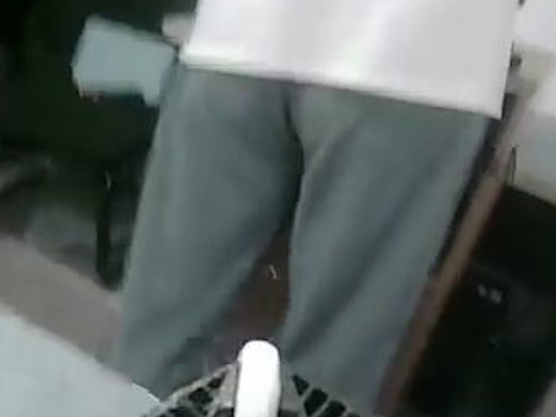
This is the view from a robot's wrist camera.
Q1. Work out how far the surface at (421, 390) is from the camera's viewpoint. (in metres) Return JSON.
A1. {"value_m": 1.85}

Q2. Verify: the surface at (46, 300) has smaller depth from the camera than the surface at (311, 83). Return JSON.
A2. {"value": false}

Q3. I want to know how far the surface at (448, 336) is from the camera. (in metres) Return JSON.
A3. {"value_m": 1.76}

